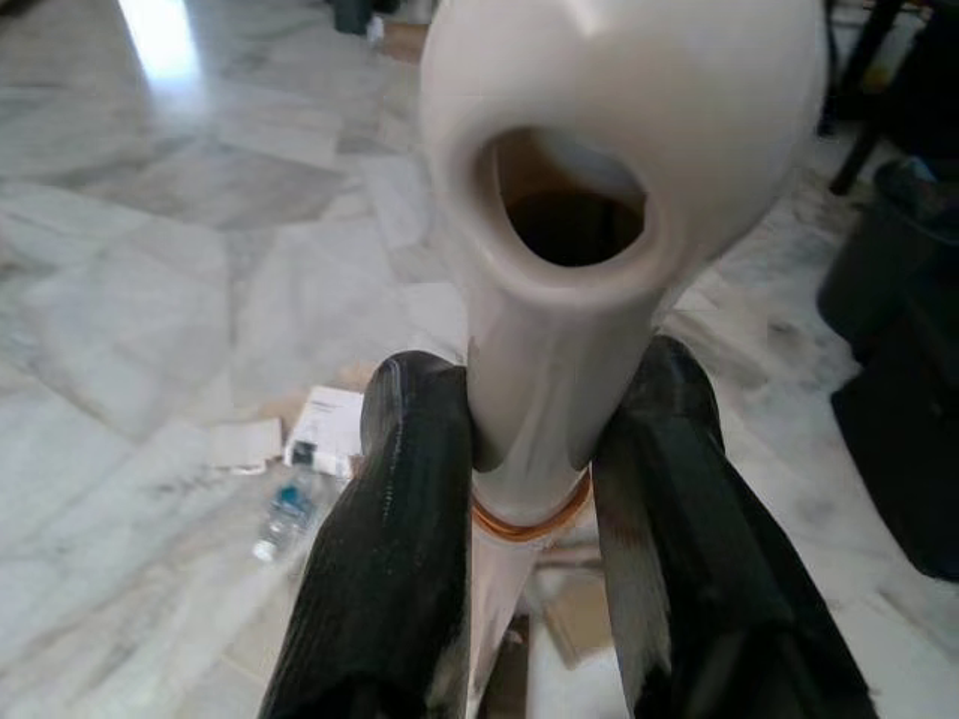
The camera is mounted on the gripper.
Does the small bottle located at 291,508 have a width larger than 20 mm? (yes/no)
yes
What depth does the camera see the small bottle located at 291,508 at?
That's 81.8 cm.
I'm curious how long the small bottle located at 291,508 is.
I'd put the small bottle located at 291,508 at 12.3 cm.
